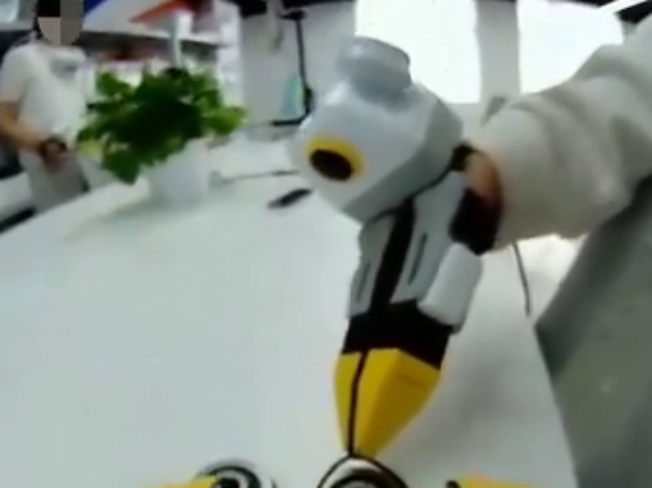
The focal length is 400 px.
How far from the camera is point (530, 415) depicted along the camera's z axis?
0.200m

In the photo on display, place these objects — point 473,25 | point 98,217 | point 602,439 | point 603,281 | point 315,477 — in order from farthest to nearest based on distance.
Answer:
point 473,25 → point 98,217 → point 603,281 → point 602,439 → point 315,477

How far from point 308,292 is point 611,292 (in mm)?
261

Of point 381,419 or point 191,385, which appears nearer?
point 381,419

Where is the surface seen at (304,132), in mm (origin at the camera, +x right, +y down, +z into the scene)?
(-11, -55, 193)

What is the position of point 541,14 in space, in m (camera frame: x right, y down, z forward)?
(2.582, -2.915, 3.806)

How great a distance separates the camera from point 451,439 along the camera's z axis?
0.192 metres

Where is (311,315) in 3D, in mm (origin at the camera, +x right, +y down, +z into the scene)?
(-12, 59, 329)

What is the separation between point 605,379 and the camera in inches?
8.53

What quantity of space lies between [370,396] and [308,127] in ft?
0.421

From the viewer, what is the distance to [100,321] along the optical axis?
348mm

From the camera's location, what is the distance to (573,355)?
0.256 m

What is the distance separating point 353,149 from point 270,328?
18.2 cm

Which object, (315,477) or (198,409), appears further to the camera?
(198,409)

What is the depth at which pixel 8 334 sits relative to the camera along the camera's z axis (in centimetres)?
33.3

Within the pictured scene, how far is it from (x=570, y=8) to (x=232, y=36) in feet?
13.326

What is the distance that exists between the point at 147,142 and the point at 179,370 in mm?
583

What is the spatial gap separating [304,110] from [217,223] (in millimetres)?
1646

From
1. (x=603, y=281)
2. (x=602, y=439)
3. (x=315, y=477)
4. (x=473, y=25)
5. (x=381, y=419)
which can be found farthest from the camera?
(x=473, y=25)

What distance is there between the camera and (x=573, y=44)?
3.802 meters

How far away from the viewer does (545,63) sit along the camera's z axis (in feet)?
13.060

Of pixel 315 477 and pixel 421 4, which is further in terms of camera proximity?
pixel 421 4

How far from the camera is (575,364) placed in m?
0.251
